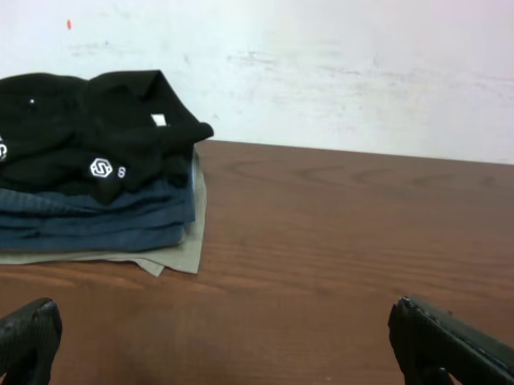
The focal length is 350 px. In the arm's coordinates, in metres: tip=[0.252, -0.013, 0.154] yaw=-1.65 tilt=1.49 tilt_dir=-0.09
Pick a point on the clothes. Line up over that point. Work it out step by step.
Clothes: pixel (76, 128)
Spot straight below the gripper: below the picture
Offset right in the picture: about -0.131 m
Offset up in the picture: about 0.237 m
Picture right, in the arm's axes = (cos(yaw), sin(yaw)) = (cos(-1.65), sin(-1.65)) = (-0.079, -0.997)
Picture up, in the arm's axes = (-sin(yaw), cos(yaw)) = (0.997, -0.079)
Move = offset right * picture right + offset up * picture up = -0.131 * (-0.079, -0.997) + 0.237 * (0.997, -0.079) = (0.247, 0.112) m
New position = tip + move = (0.252, -0.013) + (0.247, 0.112) = (0.499, 0.099) m
Distance to move = sqrt(0.247^2 + 0.112^2) = 0.271 m
Lined up before moving (within 0.02 m)? 0.271 >= 0.02, so no
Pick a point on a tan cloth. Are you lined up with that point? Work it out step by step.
Tan cloth: pixel (172, 251)
Spot straight below the gripper: below the picture
Offset right in the picture: about -0.033 m
Offset up in the picture: about 0.198 m
Picture right, in the arm's axes = (cos(yaw), sin(yaw)) = (cos(-1.65), sin(-1.65)) = (-0.079, -0.997)
Picture up, in the arm's axes = (-sin(yaw), cos(yaw)) = (0.997, -0.079)
Move = offset right * picture right + offset up * picture up = -0.033 * (-0.079, -0.997) + 0.198 * (0.997, -0.079) = (0.200, 0.017) m
New position = tip + move = (0.252, -0.013) + (0.200, 0.017) = (0.452, 0.004) m
Distance to move = sqrt(0.200^2 + 0.017^2) = 0.201 m
Lined up (within 0.02 m)? 0.201 >= 0.02, so no
